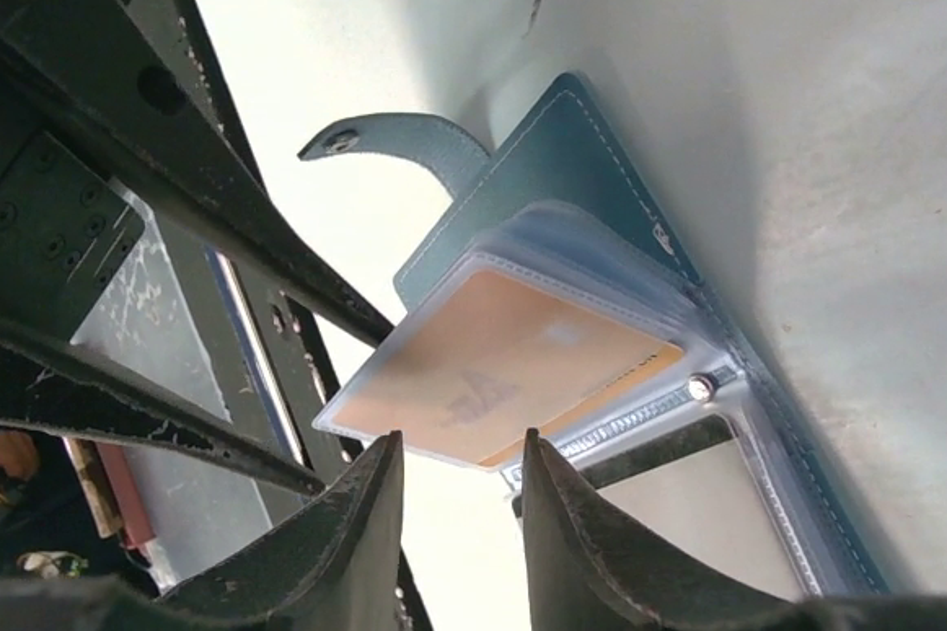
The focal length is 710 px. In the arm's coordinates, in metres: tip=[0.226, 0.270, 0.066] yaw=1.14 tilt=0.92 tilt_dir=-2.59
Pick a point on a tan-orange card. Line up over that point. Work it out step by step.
Tan-orange card: pixel (517, 361)
Going straight down, the gripper lands at: (574, 396)
Gap right in the image ≈ -0.005 m
Gap up in the image ≈ 0.012 m
Image right, in the arm's axes = (cos(yaw), sin(yaw)) = (cos(1.14), sin(1.14)) = (0.418, 0.909)
Image up, in the arm's axes = (-sin(yaw), cos(yaw)) = (-0.909, 0.418)
Move = gap right · image right + gap up · image up = -0.005 · (0.418, 0.909) + 0.012 · (-0.909, 0.418) = (-0.013, 0.000) m
Target = tip + move = (0.226, 0.270) + (-0.013, 0.000) = (0.213, 0.270) m
Distance to move = √((-0.013)² + 0.000²) = 0.013 m
Lined up already (within 0.02 m)? 0.013 < 0.02, so yes
